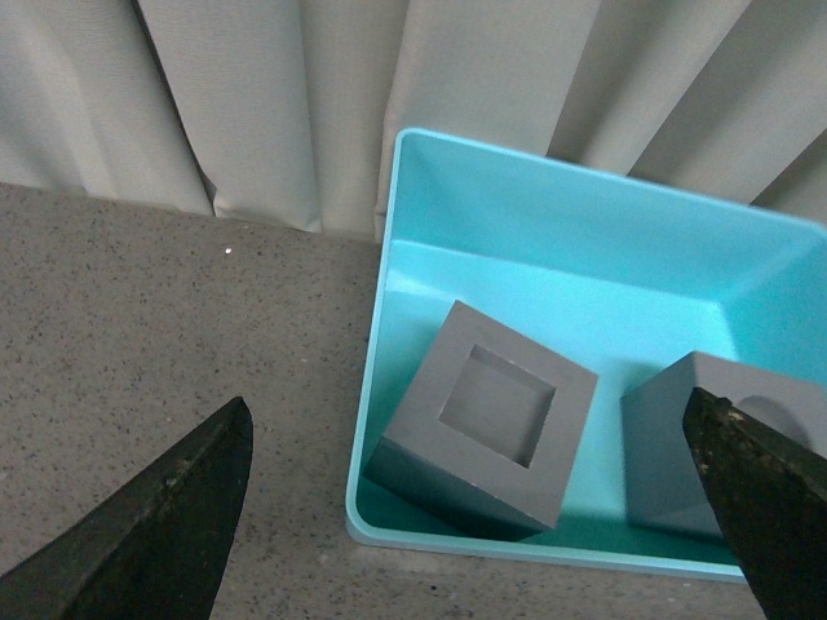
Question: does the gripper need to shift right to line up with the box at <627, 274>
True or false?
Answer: True.

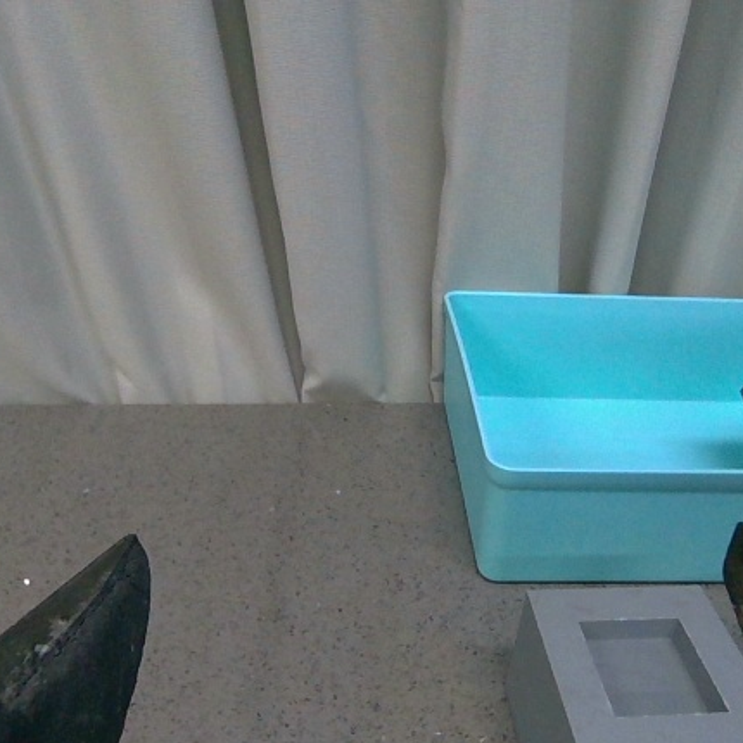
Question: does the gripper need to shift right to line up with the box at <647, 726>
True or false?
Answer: True.

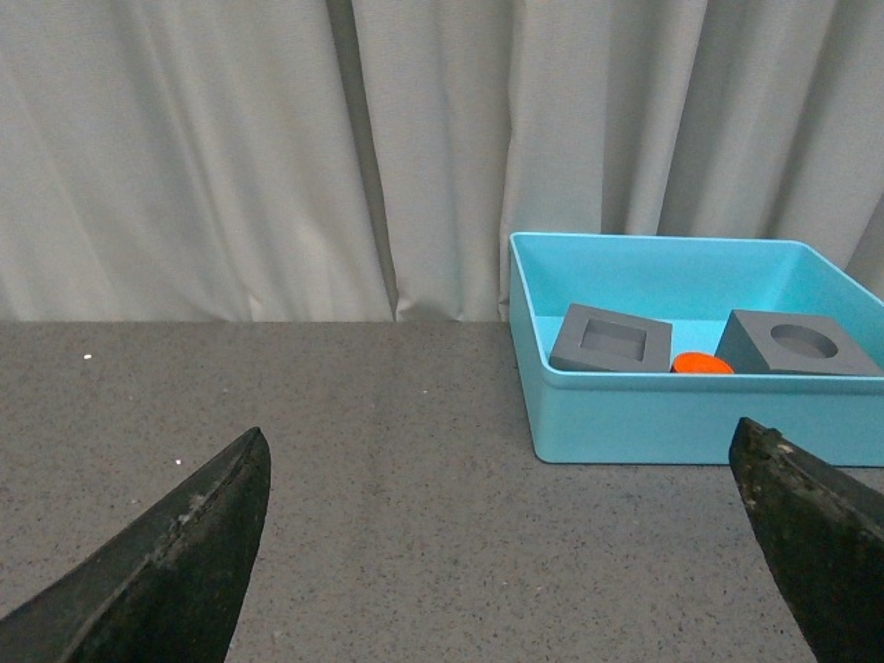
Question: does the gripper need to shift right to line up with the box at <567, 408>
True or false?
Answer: True.

